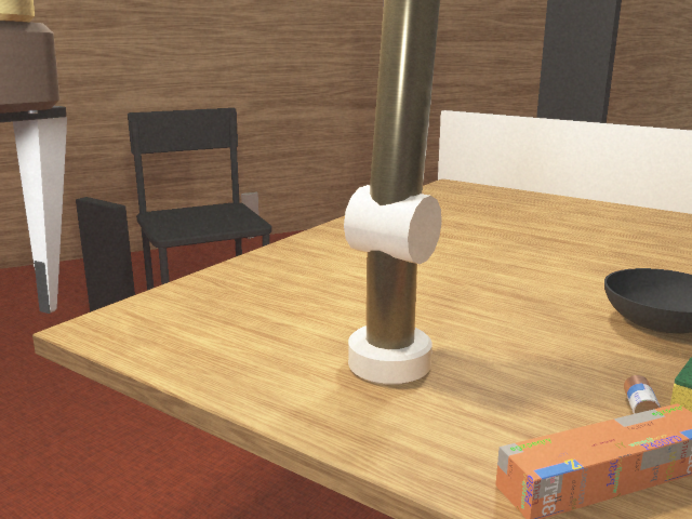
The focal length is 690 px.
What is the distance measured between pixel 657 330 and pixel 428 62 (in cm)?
46.0

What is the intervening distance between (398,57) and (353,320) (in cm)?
37.0

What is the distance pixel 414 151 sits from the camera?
69.2 centimetres

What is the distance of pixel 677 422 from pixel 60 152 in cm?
54.6

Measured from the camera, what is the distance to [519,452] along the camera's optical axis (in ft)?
1.85

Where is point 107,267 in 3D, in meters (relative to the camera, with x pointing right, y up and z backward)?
(-0.945, -0.032, -2.719)

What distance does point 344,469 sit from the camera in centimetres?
61.0

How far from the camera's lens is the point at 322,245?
3.976 ft

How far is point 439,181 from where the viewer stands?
1.71 meters

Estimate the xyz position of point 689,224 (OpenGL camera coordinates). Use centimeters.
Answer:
(67.5, 6.9, -134.8)

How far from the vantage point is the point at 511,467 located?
0.56 m

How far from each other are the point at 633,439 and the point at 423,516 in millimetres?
190

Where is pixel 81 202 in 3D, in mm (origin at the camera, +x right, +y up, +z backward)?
(-1042, 224, -2701)

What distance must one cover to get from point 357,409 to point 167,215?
2.12 m

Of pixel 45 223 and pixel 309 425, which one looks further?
pixel 309 425

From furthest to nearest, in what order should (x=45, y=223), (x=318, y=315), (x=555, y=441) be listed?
(x=318, y=315)
(x=555, y=441)
(x=45, y=223)

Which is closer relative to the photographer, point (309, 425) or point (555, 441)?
point (555, 441)

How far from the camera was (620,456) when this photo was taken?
22.03 inches

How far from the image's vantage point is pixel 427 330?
34.73 inches

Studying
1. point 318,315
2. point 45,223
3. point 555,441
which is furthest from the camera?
point 318,315

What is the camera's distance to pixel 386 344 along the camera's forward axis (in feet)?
2.46
